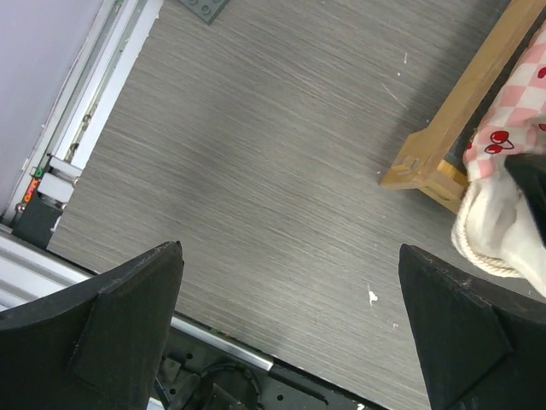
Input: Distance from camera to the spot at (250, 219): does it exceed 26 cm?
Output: yes
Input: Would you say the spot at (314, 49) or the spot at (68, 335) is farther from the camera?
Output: spot at (314, 49)
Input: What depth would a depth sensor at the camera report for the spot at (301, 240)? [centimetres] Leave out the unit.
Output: 37.6
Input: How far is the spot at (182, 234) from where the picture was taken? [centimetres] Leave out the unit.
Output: 38.1
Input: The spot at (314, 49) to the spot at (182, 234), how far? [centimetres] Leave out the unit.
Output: 22.9
